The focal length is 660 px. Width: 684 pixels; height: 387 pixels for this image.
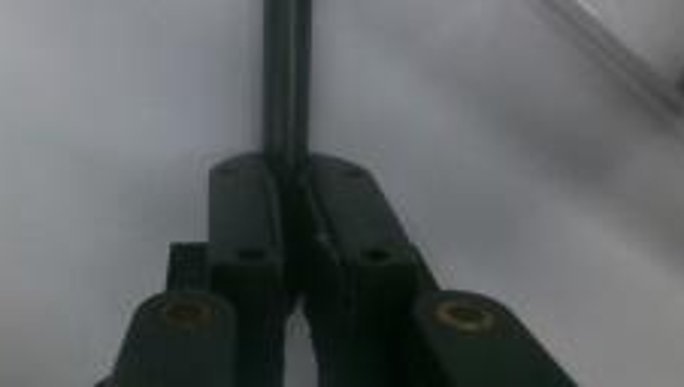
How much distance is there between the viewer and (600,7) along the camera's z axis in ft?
0.354

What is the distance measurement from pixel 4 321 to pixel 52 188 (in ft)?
0.086

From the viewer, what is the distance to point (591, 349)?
0.407 feet

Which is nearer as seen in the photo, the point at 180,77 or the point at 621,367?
the point at 180,77

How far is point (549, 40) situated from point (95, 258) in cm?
8.2

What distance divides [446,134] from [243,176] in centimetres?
3.9

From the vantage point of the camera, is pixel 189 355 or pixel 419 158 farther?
pixel 419 158

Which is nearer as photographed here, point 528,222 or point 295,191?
point 295,191

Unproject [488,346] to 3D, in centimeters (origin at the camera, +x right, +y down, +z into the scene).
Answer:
(1.3, 1.4, 6.6)

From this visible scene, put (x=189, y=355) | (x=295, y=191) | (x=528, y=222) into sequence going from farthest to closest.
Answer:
(x=528, y=222) > (x=295, y=191) > (x=189, y=355)

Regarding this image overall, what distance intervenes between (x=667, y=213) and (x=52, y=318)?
105 millimetres

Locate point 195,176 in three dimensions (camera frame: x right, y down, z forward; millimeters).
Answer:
(-24, -3, 106)

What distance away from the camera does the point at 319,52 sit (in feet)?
0.342

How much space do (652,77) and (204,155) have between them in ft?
0.237

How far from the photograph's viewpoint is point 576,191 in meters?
0.116

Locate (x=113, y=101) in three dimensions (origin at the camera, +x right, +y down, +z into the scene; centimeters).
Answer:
(-3.7, -1.5, 10.1)

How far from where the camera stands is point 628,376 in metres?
0.126

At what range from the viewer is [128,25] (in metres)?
0.099

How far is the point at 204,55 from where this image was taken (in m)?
0.102

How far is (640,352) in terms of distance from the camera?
0.125m

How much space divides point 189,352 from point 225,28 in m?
0.058

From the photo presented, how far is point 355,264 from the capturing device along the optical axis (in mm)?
68

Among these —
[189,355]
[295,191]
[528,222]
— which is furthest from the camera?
[528,222]
